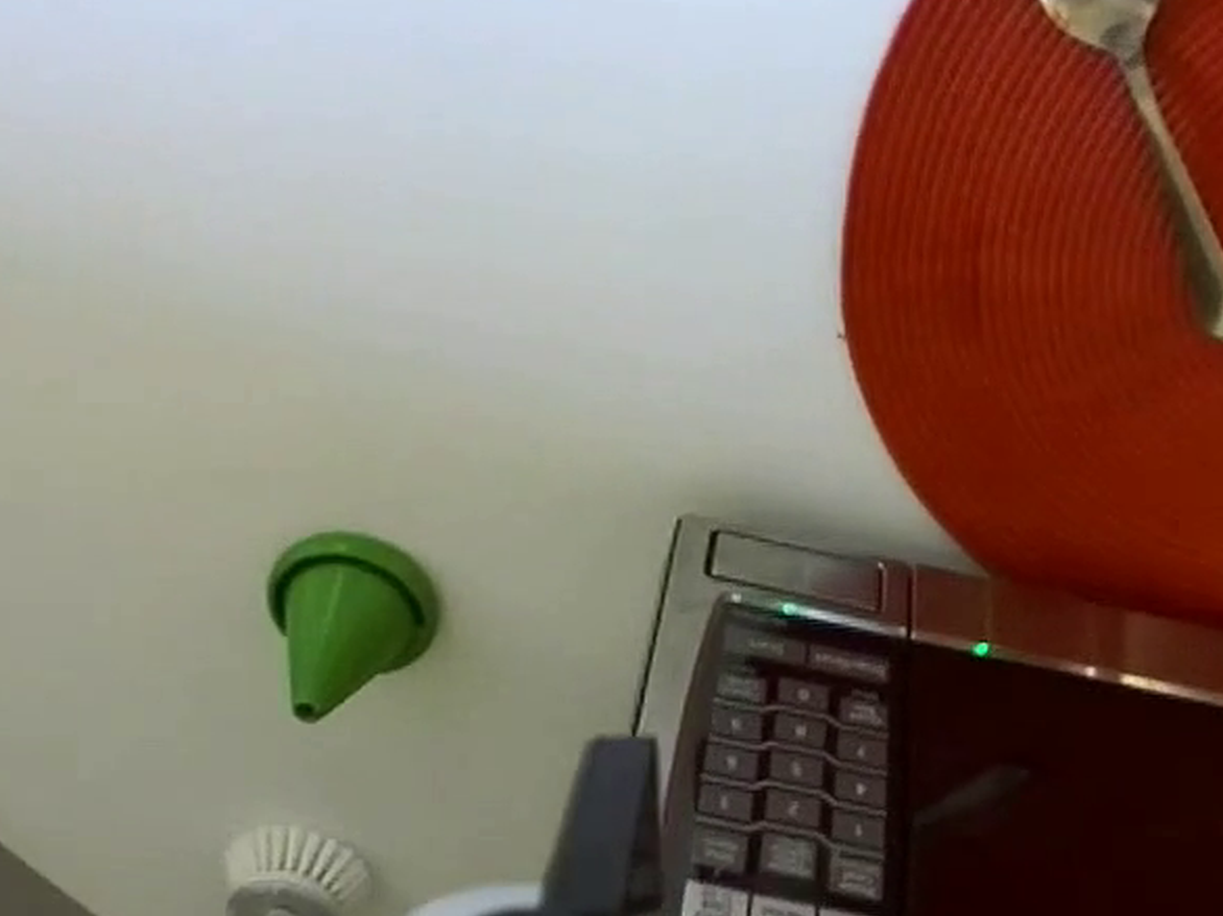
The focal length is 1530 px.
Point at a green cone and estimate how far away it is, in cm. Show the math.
Position in the image: (355, 604)
Edges: (298, 543), (379, 674)
Apparent span = sqrt((379 - 298)**2 + (674 - 543)**2) = 154 px
Physical span ~ 6.5 cm
Distance from the camera = focal length * physical span / apparent span = 1530 * 6.5 / 154 = 64.6 cm
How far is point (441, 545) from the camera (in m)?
0.619
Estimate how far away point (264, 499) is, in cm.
61.1
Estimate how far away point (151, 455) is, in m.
0.603
